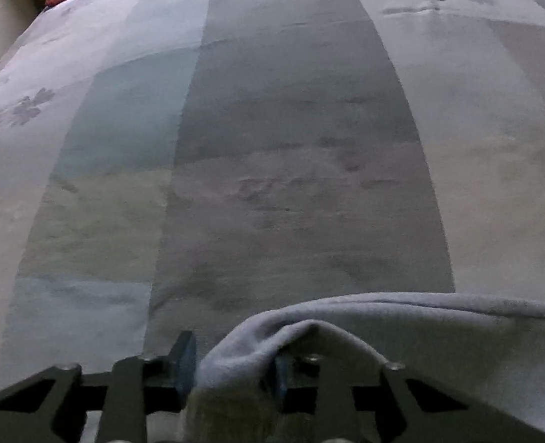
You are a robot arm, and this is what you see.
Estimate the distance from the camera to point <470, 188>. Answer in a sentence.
The distance between the camera and point <470, 188> comes out to 276mm.
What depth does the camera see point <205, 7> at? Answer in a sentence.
The depth of point <205, 7> is 550mm.
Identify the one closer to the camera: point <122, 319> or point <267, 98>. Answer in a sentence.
Of point <122, 319> and point <267, 98>, the camera is closer to point <122, 319>.
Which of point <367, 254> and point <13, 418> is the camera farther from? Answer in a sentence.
Of point <367, 254> and point <13, 418>, the one with the larger depth is point <367, 254>.
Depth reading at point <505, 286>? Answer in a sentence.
The z-distance from the camera to point <505, 286> is 229mm.
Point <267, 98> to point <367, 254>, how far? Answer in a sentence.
The actual distance between point <267, 98> and point <367, 254> is close to 203mm.
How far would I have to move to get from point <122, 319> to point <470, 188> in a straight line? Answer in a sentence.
Point <470, 188> lies at a distance from point <122, 319> of about 298mm.
